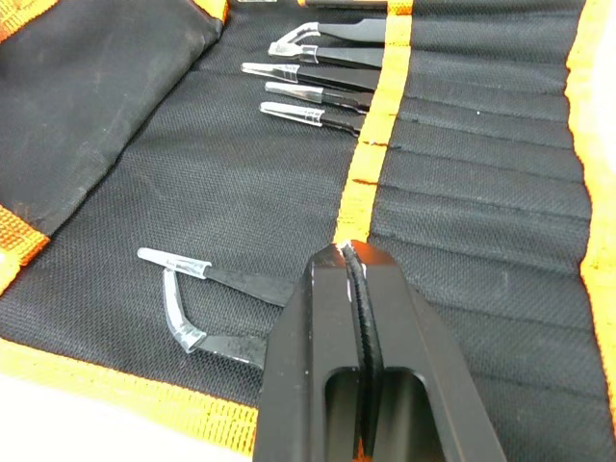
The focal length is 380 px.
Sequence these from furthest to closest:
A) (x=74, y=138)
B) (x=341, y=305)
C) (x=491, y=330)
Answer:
1. (x=74, y=138)
2. (x=491, y=330)
3. (x=341, y=305)

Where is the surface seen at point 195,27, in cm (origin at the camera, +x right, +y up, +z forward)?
(-5.0, 8.9, 16.6)

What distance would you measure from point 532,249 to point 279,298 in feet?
0.23

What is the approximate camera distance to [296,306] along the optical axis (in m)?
0.07

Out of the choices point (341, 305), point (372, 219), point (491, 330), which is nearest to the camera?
point (341, 305)

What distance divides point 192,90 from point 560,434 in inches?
6.32

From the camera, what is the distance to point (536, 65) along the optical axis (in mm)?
141

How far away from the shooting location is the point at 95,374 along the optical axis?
0.09 metres

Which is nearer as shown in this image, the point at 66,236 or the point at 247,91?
the point at 66,236

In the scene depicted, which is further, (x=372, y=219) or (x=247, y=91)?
(x=247, y=91)

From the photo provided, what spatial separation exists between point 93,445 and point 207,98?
12.0 cm

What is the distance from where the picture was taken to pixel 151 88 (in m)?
0.15

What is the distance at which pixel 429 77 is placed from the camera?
0.14 meters

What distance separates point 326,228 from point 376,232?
1.5 cm

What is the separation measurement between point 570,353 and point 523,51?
113 mm

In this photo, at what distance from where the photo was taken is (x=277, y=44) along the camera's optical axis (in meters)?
0.16

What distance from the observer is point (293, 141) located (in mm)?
131

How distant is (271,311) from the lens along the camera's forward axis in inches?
3.94

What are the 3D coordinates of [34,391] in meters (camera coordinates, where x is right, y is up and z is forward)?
(-0.068, -0.040, 0.091)

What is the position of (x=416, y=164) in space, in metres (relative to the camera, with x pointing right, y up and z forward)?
(0.034, 0.020, 0.119)

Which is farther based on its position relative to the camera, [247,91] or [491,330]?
[247,91]

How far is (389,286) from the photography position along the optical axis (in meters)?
0.07

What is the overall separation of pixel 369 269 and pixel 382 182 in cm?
4.7
